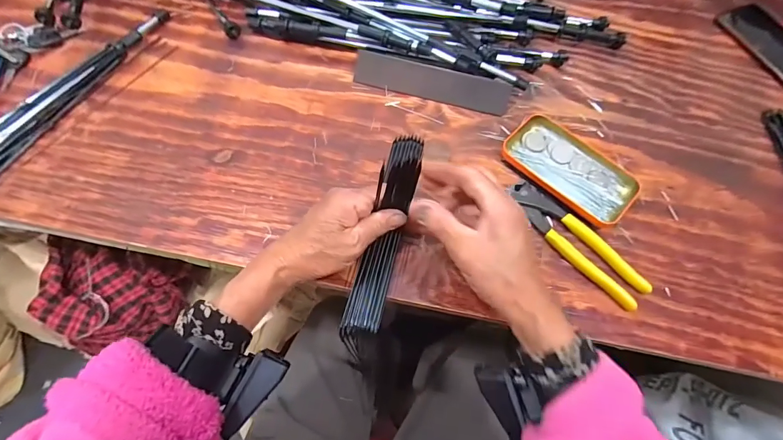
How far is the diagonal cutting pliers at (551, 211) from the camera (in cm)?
41.1
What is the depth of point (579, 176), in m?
0.43
